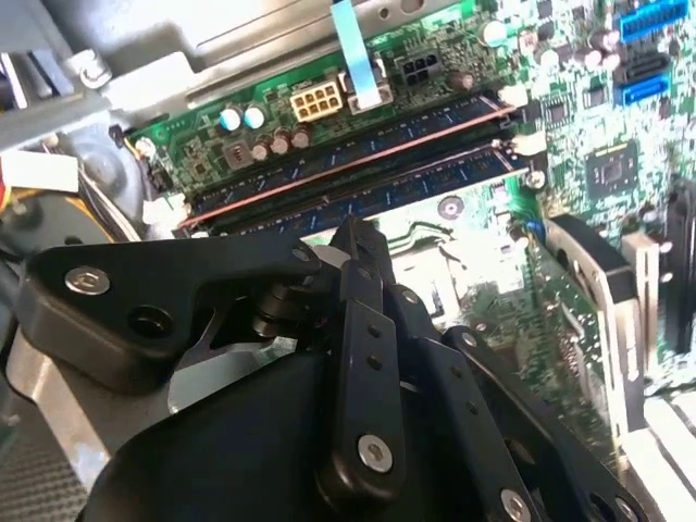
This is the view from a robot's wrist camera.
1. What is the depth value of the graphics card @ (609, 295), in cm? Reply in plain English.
Along the camera's viewing axis, the graphics card @ (609, 295) is 14.3 cm out.
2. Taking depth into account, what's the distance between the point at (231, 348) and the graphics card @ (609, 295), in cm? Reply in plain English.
Straight-line distance, the point at (231, 348) to the graphics card @ (609, 295): 12.3 cm.
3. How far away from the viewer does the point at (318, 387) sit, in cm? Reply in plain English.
The distance from the camera to the point at (318, 387) is 7.9 cm.
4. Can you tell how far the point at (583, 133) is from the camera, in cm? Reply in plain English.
Relative to the camera, the point at (583, 133) sits at a depth of 18.3 cm.
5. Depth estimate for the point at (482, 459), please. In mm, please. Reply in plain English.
From the lens, the point at (482, 459) is about 70 mm away.
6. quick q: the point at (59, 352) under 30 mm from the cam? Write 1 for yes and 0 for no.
0
